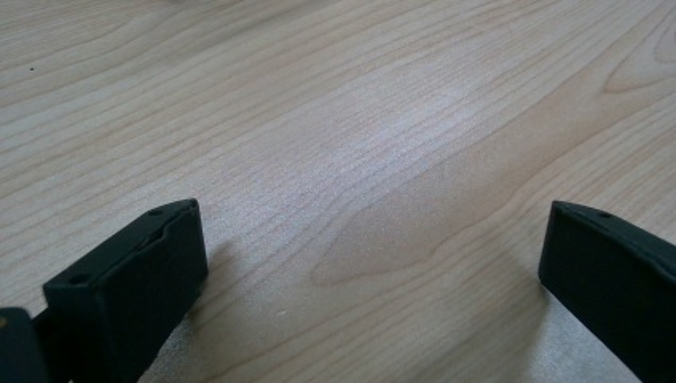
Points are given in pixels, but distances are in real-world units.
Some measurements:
Between the spot at pixel x=70, y=34 and the spot at pixel x=340, y=123, the distance is 114 millimeters.
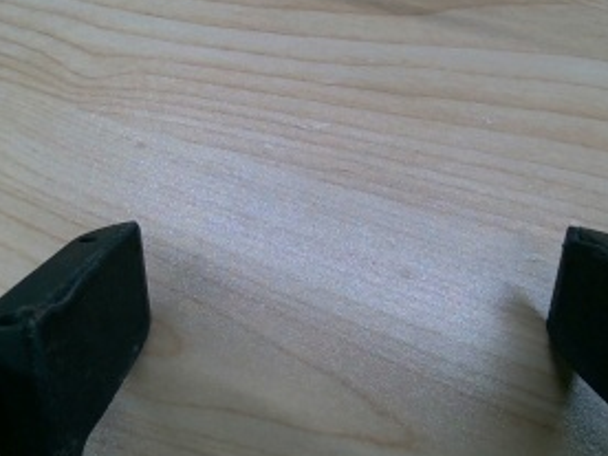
Between the spot at pixel x=95, y=122 and the spot at pixel x=327, y=368, the distance is 86 millimeters.
